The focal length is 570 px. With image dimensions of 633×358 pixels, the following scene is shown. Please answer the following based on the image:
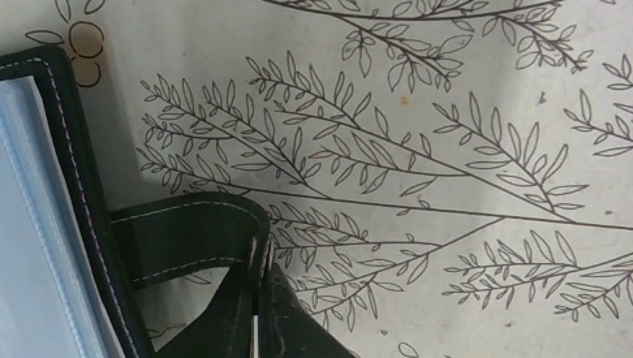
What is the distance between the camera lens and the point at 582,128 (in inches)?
5.19

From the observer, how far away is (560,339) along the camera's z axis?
148 millimetres

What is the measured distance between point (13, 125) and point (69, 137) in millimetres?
13

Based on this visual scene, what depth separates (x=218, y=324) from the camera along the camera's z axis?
97 millimetres

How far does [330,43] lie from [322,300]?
66 millimetres

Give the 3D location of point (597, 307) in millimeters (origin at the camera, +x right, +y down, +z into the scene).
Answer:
(69, 32, 144)

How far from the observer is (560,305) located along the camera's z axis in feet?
0.47

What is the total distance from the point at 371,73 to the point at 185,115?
0.153 feet

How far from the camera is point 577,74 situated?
129 millimetres

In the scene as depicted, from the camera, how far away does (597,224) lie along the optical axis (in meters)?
0.14

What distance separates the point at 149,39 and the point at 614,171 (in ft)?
0.37

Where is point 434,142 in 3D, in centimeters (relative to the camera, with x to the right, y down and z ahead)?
(2.7, -0.8, 13.6)

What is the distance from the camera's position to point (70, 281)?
14.1 centimetres

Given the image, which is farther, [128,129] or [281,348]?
[128,129]

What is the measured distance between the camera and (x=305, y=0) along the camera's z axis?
129 mm

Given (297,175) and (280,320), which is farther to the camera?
(297,175)

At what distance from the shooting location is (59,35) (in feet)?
0.45

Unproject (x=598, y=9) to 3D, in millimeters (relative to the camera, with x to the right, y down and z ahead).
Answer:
(58, -35, 125)

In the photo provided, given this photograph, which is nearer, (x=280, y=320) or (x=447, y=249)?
(x=280, y=320)

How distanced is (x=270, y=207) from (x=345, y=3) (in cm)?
5.3

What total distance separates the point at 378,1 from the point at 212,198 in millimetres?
62
